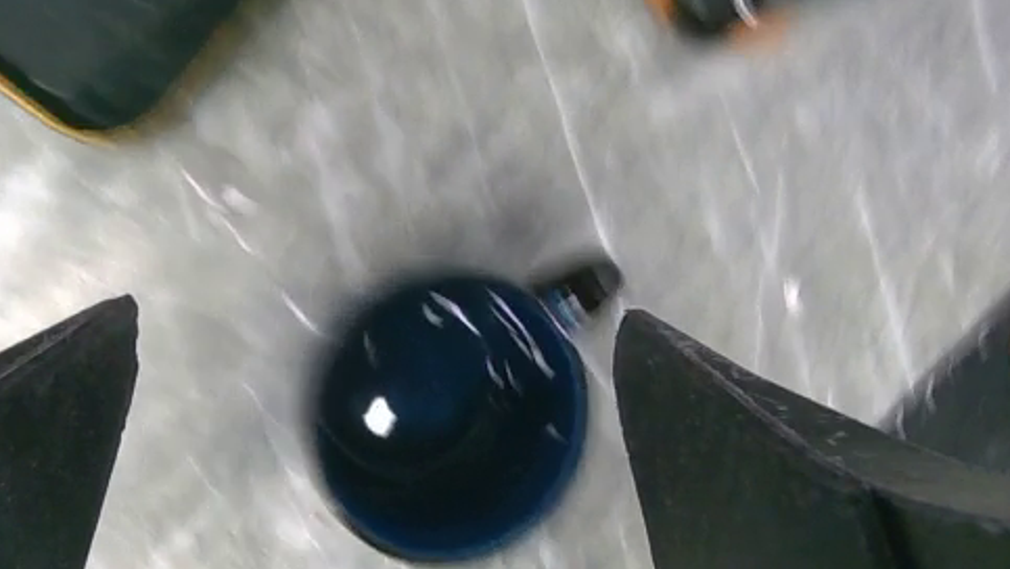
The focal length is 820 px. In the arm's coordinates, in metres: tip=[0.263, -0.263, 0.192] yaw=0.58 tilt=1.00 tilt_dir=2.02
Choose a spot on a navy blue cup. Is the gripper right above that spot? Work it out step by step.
Navy blue cup: at (448, 421)
Where the gripper would land: (302, 319)
Error right in the image ≈ 0.057 m
Error up in the image ≈ -0.039 m
Image right, in the arm's axes = (cos(yaw), sin(yaw)) = (cos(0.58), sin(0.58)) = (0.836, 0.548)
Image up, in the arm's axes = (-sin(yaw), cos(yaw)) = (-0.548, 0.836)
Move = error right × image right + error up × image up = 0.057 × (0.836, 0.548) + (-0.039) × (-0.548, 0.836) = (0.069, -0.001) m
Goal = tip + move = (0.263, -0.263) + (0.069, -0.001) = (0.332, -0.264) m
Length of the move = √(0.069² + (-0.001)²) = 0.069 m
Lined up (within 0.02 m)? 0.069 ≥ 0.02, so no
